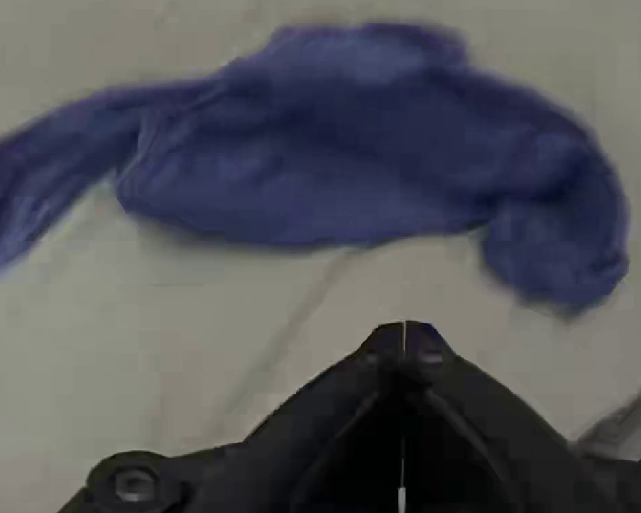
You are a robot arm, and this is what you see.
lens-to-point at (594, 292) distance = 23.2 cm
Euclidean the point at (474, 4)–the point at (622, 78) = 18.9 cm
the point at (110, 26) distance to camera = 29.3 cm
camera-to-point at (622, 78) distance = 29.8 cm
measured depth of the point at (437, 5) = 31.5 cm
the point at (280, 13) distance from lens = 30.1 cm
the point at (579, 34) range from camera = 31.6 cm
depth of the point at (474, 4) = 31.9 cm
